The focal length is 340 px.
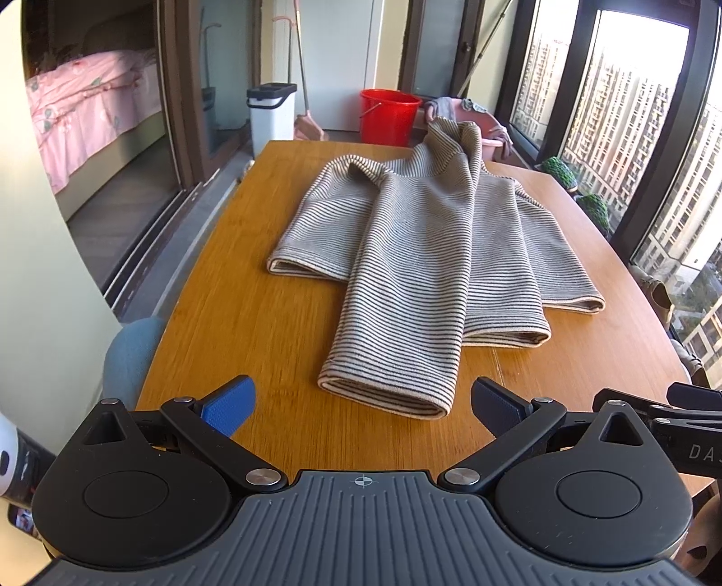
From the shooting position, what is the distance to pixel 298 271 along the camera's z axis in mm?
295

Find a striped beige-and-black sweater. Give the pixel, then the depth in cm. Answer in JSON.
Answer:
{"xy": [429, 252], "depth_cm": 31.2}

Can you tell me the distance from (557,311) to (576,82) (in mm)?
1391

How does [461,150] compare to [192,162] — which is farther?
[192,162]

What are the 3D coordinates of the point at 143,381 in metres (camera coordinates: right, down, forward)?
(-0.178, 0.068, 0.225)

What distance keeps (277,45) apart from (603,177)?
1.808 meters

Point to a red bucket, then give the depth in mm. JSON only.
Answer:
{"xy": [389, 116], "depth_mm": 1578}

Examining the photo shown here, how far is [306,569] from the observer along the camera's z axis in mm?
40

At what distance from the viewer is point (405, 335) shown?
246 mm

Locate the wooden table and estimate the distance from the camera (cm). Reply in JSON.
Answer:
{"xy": [253, 315], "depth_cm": 26.3}

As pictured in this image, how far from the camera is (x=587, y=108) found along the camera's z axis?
1.011m

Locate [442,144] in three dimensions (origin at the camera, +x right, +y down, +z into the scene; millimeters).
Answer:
(114, -219, 434)

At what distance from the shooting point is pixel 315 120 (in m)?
1.870

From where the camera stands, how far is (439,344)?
0.238m

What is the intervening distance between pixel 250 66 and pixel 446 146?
1747 millimetres

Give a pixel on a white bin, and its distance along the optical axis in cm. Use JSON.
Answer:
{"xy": [271, 115], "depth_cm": 134.6}

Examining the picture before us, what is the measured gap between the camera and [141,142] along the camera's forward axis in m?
1.455

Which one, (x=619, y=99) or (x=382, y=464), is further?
(x=619, y=99)

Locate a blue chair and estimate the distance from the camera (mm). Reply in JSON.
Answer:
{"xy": [128, 352], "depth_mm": 239}

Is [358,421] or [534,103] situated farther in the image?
[534,103]

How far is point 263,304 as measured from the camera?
0.273 meters

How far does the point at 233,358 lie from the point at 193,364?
0.032 metres
